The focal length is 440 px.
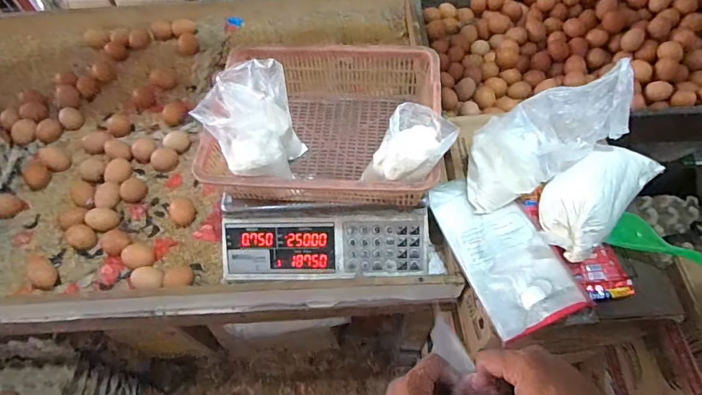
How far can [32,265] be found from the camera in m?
0.747

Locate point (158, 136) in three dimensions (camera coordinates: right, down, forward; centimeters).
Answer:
(-39.6, -12.5, 89.5)

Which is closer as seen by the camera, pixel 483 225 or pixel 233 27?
pixel 483 225

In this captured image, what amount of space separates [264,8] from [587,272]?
0.898 meters

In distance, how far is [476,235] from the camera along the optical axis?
26.01 inches

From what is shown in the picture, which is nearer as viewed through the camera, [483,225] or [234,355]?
[483,225]

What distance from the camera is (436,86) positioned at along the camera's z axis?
0.632 meters

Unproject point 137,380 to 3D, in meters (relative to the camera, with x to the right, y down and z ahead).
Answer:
(-0.648, 0.555, 1.325)

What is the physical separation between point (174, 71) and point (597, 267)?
926 millimetres

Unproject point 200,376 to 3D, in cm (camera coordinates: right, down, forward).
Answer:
(-46.5, 55.0, 134.2)

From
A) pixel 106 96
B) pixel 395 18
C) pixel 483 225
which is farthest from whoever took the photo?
pixel 395 18

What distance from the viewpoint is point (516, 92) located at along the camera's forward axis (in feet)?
3.054

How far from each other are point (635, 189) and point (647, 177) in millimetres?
34

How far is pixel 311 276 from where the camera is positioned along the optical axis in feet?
2.285

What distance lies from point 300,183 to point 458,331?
406 mm

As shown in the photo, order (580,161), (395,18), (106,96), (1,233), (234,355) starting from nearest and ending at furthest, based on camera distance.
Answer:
(580,161) < (1,233) < (106,96) < (395,18) < (234,355)

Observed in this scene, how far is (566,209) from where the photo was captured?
58.6 cm

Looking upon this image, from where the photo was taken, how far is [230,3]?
3.465 feet

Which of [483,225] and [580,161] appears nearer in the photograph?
[580,161]

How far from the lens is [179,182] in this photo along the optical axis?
0.856 m

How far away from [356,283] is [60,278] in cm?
51.9

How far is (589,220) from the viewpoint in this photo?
570 mm

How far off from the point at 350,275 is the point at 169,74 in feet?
2.138
